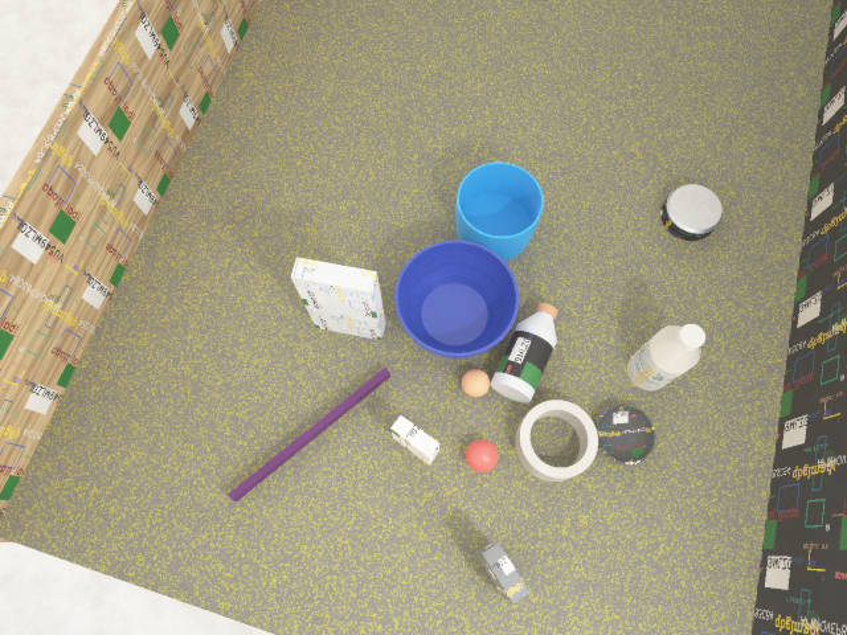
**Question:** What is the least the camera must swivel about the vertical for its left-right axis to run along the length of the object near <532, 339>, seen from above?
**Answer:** 64°

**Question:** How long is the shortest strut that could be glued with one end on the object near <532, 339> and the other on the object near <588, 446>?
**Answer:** 0.010 meters

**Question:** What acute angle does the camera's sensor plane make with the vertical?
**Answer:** 71°

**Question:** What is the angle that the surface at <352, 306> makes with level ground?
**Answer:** 90°

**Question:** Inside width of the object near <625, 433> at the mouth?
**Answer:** 0.076 meters

